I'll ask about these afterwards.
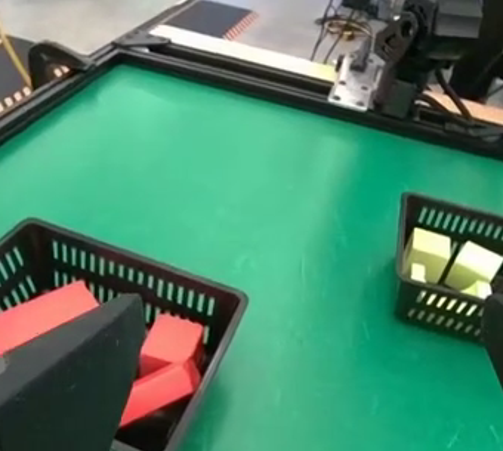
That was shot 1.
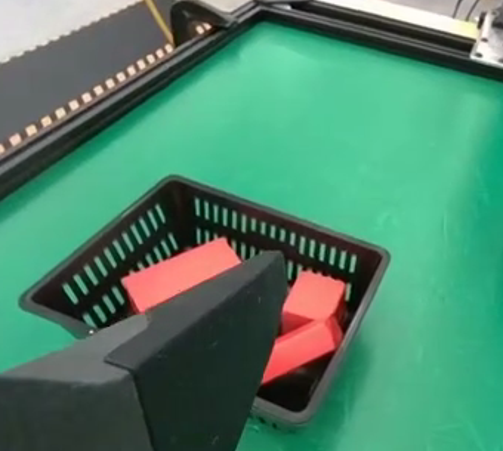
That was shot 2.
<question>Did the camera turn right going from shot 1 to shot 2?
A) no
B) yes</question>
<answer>A</answer>
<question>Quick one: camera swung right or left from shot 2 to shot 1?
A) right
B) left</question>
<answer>A</answer>
